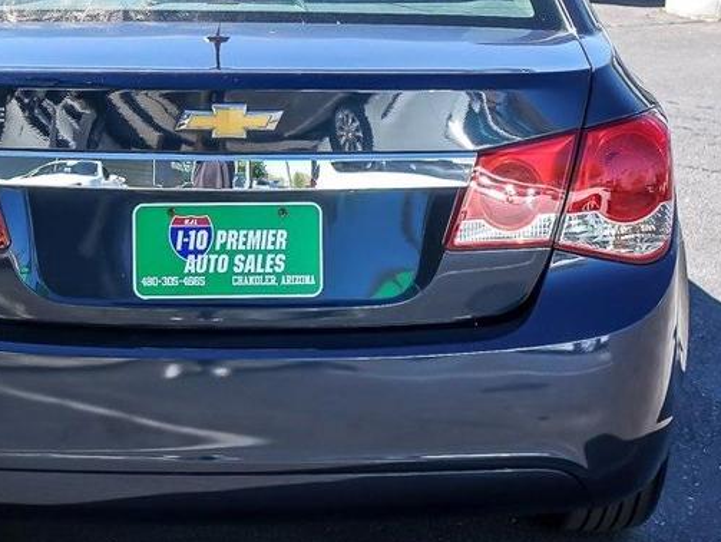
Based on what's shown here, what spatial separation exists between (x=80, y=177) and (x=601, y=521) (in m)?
1.56

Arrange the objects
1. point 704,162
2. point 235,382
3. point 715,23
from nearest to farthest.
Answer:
1. point 235,382
2. point 704,162
3. point 715,23

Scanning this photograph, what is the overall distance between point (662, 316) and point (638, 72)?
7238 mm

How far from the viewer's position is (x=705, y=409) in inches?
200

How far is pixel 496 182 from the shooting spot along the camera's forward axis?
3.31m

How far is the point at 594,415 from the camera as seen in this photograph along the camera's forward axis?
340cm

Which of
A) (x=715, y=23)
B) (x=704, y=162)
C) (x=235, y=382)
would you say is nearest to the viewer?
(x=235, y=382)

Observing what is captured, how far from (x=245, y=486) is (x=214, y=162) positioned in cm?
60

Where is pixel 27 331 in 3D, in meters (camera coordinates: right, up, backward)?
(-0.61, -0.11, -3.23)

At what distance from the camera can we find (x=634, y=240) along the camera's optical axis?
347 centimetres

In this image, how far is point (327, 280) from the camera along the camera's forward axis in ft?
10.7

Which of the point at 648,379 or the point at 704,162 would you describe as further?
the point at 704,162

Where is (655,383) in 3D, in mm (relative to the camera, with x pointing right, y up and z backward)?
(569, -217, -3497)

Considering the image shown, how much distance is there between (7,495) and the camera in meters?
3.28

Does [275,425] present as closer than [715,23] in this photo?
Yes

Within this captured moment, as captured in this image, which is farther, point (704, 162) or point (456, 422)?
point (704, 162)

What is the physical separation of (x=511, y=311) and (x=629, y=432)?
1.17 ft

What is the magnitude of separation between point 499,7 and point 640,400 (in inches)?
36.5

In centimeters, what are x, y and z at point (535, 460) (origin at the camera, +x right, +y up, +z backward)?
(33, -35, -337)

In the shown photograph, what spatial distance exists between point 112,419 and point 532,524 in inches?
54.5

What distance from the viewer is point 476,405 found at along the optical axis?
329 centimetres

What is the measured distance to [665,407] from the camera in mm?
3577

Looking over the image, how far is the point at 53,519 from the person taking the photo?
3.33m
